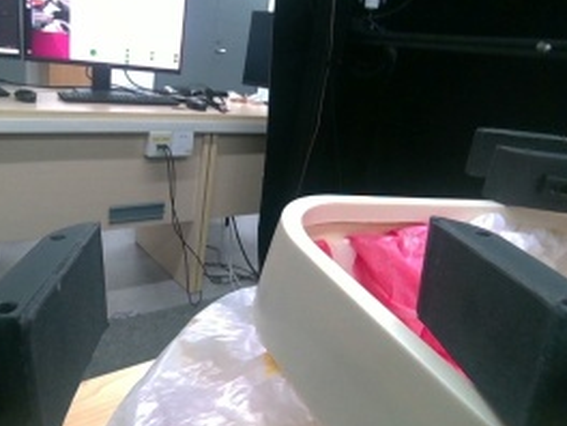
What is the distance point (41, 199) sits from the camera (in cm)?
133.9

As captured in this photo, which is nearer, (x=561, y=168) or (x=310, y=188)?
(x=561, y=168)

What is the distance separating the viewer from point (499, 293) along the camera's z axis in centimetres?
8.3

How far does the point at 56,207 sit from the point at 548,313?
59.24 inches

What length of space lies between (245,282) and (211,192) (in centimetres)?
47.1

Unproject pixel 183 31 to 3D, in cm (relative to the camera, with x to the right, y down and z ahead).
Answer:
(-38.8, -70.4, 178.5)

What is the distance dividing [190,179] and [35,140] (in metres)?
0.544

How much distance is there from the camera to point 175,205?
164.3 cm

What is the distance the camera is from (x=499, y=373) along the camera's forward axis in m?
0.081

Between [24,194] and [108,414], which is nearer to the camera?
[108,414]

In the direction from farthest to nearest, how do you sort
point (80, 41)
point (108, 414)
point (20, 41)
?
point (80, 41)
point (20, 41)
point (108, 414)

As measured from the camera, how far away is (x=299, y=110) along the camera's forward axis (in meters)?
1.499

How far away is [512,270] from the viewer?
82 millimetres

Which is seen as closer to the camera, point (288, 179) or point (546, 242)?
point (546, 242)

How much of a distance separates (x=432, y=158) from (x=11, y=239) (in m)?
1.268

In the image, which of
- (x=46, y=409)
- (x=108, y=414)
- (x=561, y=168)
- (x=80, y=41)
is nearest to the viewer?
(x=46, y=409)

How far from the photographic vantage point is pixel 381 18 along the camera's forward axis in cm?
143.3

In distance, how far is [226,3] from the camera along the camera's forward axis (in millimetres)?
4596

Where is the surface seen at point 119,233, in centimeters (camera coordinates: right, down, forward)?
(-81.3, 10.1, 222.4)

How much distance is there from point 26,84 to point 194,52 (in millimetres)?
3130

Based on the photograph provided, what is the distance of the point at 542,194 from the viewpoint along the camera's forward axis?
8.60 inches

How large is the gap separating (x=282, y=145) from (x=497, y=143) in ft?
4.314

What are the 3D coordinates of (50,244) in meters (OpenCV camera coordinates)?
(-0.045, 0.006, 0.084)
